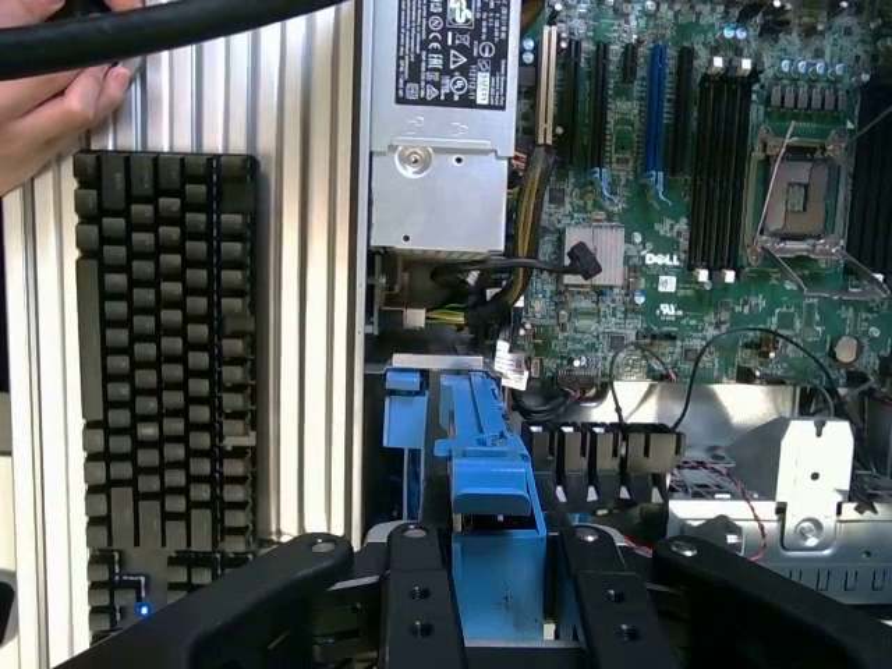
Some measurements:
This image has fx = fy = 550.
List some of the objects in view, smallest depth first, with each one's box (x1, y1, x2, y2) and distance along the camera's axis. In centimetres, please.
1. silver power supply: [371, 0, 521, 259], 24.6 cm
2. black keyboard: [74, 152, 258, 640], 37.9 cm
3. green motherboard: [520, 0, 892, 382], 40.4 cm

